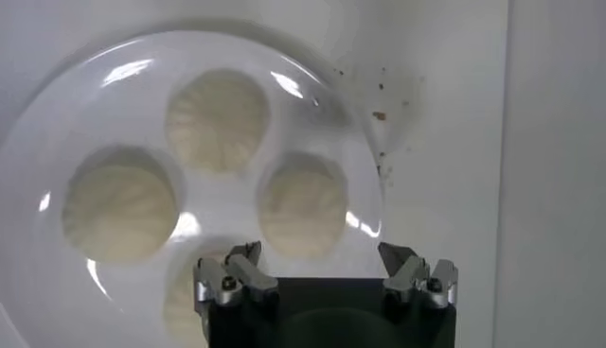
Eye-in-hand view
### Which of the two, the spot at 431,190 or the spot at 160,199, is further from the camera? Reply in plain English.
Probably the spot at 431,190.

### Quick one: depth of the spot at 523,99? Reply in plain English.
It's about 13.8 inches away.

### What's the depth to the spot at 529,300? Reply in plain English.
It's roughly 14.5 inches from the lens.

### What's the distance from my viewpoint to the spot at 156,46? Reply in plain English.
Estimated at 9.8 inches.

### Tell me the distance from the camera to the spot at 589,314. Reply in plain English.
15.3 inches or so.

